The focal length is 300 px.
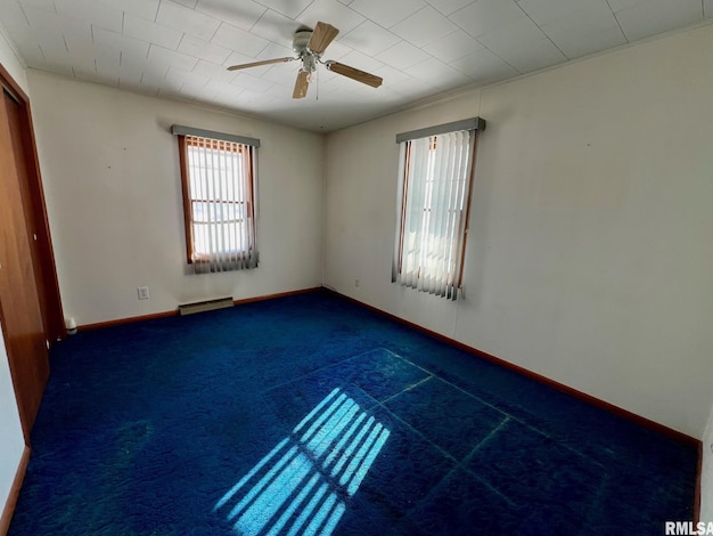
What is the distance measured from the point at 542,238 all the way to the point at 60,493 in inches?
131

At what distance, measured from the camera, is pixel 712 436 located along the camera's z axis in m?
1.61

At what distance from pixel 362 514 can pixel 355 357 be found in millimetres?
1465

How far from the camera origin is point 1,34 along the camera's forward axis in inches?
77.3

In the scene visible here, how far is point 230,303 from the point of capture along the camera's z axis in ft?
13.0

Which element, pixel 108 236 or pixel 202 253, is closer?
pixel 108 236

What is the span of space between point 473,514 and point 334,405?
103 centimetres

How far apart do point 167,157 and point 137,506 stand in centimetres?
320

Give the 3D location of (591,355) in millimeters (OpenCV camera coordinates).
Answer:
(1751, 649, 2217)

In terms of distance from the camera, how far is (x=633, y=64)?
1.90 meters

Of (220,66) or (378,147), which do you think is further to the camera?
(378,147)

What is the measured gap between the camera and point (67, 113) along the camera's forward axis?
2.74 metres

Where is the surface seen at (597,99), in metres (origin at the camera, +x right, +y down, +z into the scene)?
(1.68, -1.17, 2.06)

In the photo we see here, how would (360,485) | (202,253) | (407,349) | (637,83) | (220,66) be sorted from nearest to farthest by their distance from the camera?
(360,485)
(637,83)
(220,66)
(407,349)
(202,253)

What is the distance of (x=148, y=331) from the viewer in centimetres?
313

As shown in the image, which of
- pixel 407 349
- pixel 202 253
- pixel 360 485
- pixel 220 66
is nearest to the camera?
pixel 360 485

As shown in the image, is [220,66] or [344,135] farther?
[344,135]

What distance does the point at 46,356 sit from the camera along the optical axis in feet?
7.46

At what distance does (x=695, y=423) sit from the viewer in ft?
6.04

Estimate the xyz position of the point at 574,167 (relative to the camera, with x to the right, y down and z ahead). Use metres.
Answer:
(1.62, -0.75, 2.20)

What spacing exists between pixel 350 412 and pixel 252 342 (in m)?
1.41

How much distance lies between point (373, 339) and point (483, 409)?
4.36 ft

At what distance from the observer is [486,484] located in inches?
60.9
